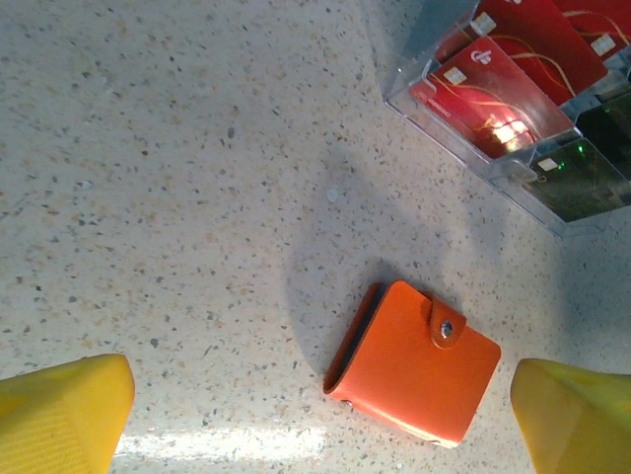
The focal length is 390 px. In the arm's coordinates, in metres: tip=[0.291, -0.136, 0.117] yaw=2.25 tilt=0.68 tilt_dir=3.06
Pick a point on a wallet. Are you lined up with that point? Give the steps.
Wallet: pixel (410, 365)
Where the gripper would land, going straight down: (215, 307)
Offset right in the image ~ 0.107 m
Offset up in the image ~ -0.039 m
Image right, in the arm's axes = (cos(yaw), sin(yaw)) = (cos(2.25), sin(2.25)) = (-0.628, 0.778)
Image up, in the arm's axes = (-sin(yaw), cos(yaw)) = (-0.778, -0.628)
Move = offset right * image right + offset up * image up = 0.107 * (-0.628, 0.778) + (-0.039) * (-0.778, -0.628) = (-0.037, 0.108) m
Goal = tip + move = (0.291, -0.136) + (-0.037, 0.108) = (0.254, -0.028) m
Distance to move = sqrt((-0.037)**2 + 0.108**2) = 0.114 m
Lined up (within 0.02 m)? 0.114 >= 0.02, so no
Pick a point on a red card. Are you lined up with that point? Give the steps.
Red card: pixel (478, 91)
Where the gripper would land, going straight down: (215, 307)
Offset right in the image ~ 0.142 m
Offset up in the image ~ 0.120 m
Image right, in the arm's axes = (cos(yaw), sin(yaw)) = (cos(2.25), sin(2.25)) = (-0.628, 0.778)
Image up, in the arm's axes = (-sin(yaw), cos(yaw)) = (-0.778, -0.628)
Move = offset right * image right + offset up * image up = 0.142 * (-0.628, 0.778) + 0.120 * (-0.778, -0.628) = (-0.183, 0.035) m
Goal = tip + move = (0.291, -0.136) + (-0.183, 0.035) = (0.108, -0.101) m
Distance to move = sqrt((-0.183)**2 + 0.035**2) = 0.186 m
Lined up (within 0.02 m)? 0.186 >= 0.02, so no
